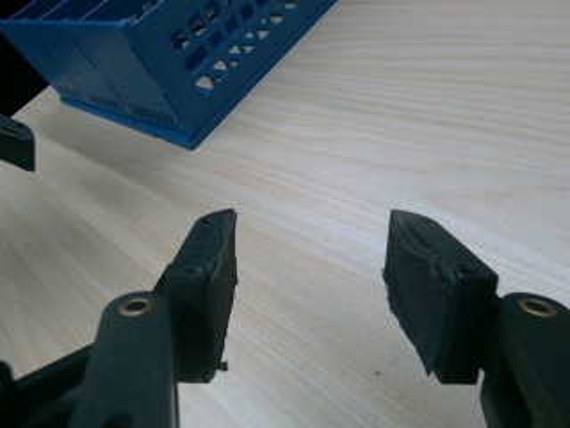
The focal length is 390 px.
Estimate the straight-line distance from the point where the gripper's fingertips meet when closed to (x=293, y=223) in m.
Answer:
0.098

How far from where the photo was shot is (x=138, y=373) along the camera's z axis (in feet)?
0.176

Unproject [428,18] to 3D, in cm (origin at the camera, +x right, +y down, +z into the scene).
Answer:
(10.5, -14.3, 28.5)

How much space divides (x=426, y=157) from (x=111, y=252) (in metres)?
0.198

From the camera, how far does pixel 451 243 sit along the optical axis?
0.262 feet

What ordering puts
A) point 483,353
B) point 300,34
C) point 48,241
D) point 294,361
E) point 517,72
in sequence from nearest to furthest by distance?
point 483,353 → point 294,361 → point 517,72 → point 48,241 → point 300,34

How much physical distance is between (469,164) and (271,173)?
0.362 ft

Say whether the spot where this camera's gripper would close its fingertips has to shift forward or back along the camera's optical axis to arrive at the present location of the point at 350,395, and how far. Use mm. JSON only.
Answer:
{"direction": "forward", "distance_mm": 37}

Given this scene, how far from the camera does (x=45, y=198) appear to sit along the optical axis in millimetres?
312

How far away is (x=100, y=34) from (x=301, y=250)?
0.189 m

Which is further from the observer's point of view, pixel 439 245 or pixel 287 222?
pixel 287 222

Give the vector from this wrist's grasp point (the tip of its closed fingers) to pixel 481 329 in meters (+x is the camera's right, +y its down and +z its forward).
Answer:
(0.030, 0.015, -0.041)

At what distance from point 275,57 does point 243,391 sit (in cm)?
25.4

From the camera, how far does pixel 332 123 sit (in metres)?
0.250

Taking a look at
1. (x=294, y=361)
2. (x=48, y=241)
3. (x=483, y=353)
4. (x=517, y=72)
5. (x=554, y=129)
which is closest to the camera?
(x=483, y=353)

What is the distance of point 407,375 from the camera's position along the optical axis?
147 mm

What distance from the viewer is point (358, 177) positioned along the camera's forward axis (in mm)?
214

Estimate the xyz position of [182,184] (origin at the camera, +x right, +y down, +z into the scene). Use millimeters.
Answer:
(-70, -20, 263)

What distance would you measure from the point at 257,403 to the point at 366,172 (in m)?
0.129

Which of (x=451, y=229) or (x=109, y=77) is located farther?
(x=109, y=77)

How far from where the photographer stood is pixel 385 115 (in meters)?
0.237

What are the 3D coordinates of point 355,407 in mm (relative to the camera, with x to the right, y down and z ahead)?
(26, 73, 146)

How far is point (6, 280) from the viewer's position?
265 millimetres

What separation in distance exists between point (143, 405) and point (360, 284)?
0.450 ft

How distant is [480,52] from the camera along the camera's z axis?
0.243m

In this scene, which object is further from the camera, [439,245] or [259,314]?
[259,314]

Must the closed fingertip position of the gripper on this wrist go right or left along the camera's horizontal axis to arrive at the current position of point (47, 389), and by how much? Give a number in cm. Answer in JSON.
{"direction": "left", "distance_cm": 4.5}
